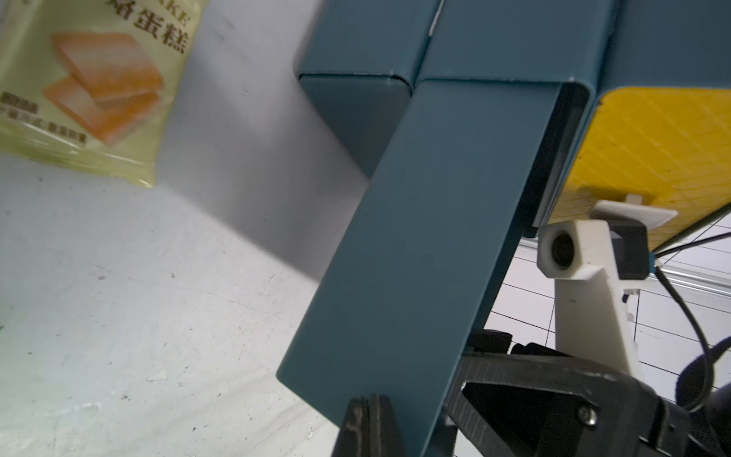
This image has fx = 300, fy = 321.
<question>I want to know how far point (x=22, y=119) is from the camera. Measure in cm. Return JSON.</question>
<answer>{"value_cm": 8.2}</answer>
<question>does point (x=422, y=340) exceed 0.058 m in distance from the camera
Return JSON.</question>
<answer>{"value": true}</answer>
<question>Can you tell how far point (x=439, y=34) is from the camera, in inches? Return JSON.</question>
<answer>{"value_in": 5.6}</answer>
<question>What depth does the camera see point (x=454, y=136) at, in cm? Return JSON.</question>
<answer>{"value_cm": 12.3}</answer>
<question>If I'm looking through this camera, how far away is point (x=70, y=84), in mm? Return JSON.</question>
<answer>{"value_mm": 89}</answer>
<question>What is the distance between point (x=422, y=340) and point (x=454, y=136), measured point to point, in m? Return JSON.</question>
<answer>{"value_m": 0.075}</answer>
